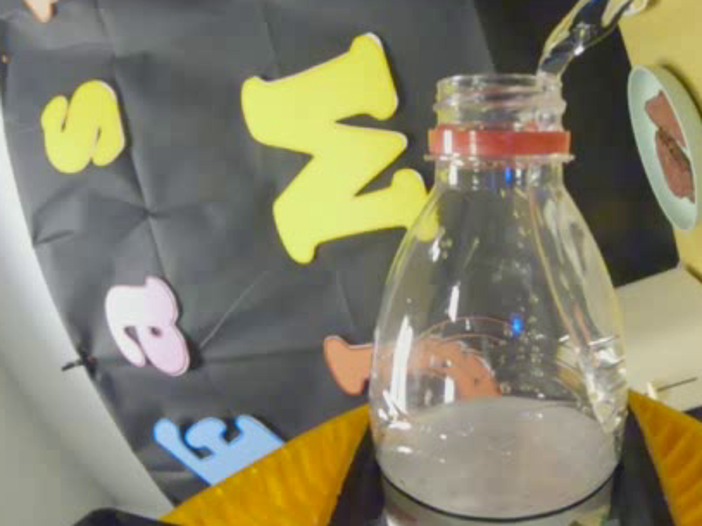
Q: At what distance from the camera does the black cloth wall at (199, 57) appear?
A: 94.3 centimeters.
Q: Say which is nearer to the lens: the white box at (682, 335) or the point at (112, 304).
A: The white box at (682, 335).
Q: The point at (430, 490) is how far from the camera?
A: 11.0 centimeters.
Q: I want the one farther from the camera, the point at (50, 7) or the point at (249, 502).
A: The point at (50, 7).
Q: The point at (249, 502) to the white box at (682, 335), how far?
A: 52.0 centimeters.
Q: Work out how far the point at (252, 273) is from the camera's viewpoint.
A: 104.2 centimeters.
Q: Estimate how far from the lens the point at (349, 487) is.
A: 11.1 centimeters.
